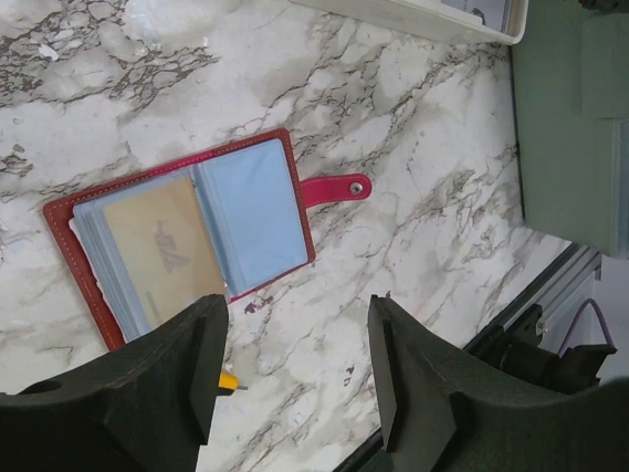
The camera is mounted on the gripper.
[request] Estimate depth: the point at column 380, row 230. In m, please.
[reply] around 0.393 meters
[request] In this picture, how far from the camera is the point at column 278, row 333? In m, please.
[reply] around 0.340 meters
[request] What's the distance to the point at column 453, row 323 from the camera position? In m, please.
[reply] around 0.501 meters
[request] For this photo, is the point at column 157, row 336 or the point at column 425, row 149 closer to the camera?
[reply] the point at column 157, row 336
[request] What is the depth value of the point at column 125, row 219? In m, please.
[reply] around 0.241 meters
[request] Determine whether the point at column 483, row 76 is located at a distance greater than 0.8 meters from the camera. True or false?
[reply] false
